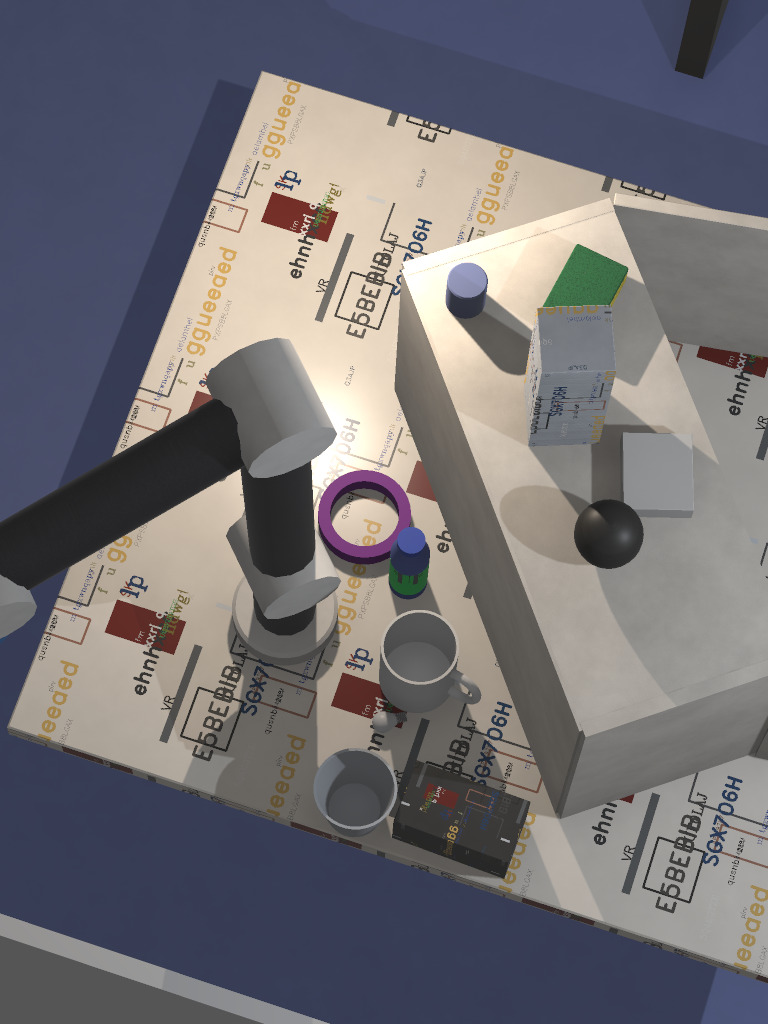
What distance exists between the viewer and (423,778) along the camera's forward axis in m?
3.206

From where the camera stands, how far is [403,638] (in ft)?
10.850

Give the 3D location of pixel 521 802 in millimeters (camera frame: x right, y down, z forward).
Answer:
(144, 304, 3199)

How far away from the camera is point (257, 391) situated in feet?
8.913

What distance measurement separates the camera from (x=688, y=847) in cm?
326.1

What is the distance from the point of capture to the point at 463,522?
10.677 ft

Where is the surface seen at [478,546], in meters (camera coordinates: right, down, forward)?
(0.099, 0.036, 3.208)

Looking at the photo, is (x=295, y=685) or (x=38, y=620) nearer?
(x=295, y=685)

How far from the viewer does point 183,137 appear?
425.5cm

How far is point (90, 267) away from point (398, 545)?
1.108 meters

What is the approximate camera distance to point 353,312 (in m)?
3.464

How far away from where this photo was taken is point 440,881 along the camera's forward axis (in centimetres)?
390.4

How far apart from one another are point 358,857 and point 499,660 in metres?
0.682

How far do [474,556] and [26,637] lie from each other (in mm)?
945

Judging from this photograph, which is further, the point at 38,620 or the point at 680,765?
the point at 38,620

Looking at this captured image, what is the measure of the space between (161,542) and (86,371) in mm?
814

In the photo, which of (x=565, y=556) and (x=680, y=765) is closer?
(x=565, y=556)
